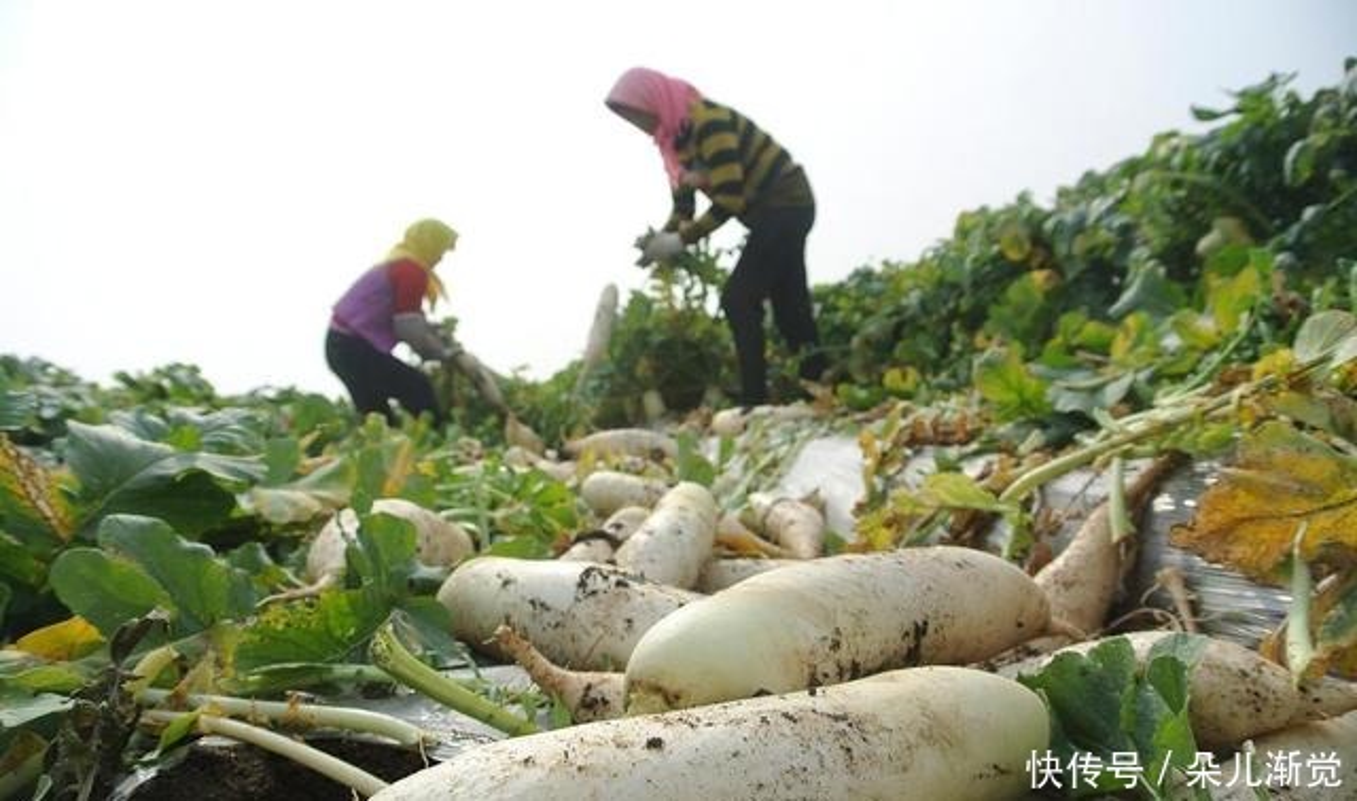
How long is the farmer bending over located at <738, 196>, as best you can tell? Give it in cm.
About 143 centimeters
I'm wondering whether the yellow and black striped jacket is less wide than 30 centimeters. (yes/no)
No
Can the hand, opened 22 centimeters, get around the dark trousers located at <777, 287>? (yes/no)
No
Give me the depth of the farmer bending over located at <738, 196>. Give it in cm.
About 494 centimeters
